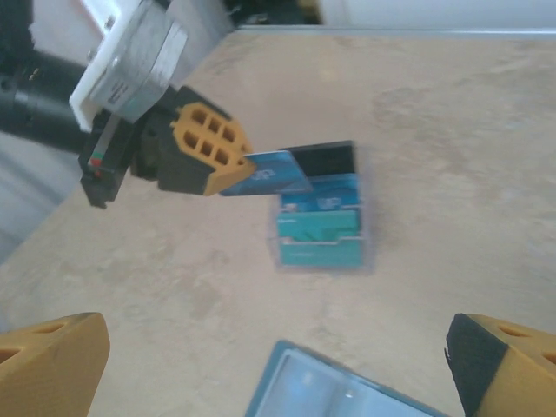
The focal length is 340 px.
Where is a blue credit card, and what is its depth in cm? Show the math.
Location: (334, 191)
Endpoints: (281, 197), (358, 190)
Size in pixels = sqrt((358 - 281)^2 + (197 - 190)^2) = 77 px
True size ≈ 8.3 cm
Distance = focal length * true size / size in pixels = 340 * 8.3 / 77 = 36.6 cm
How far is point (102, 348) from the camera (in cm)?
9.3
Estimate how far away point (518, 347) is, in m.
0.071
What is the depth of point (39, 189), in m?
0.664
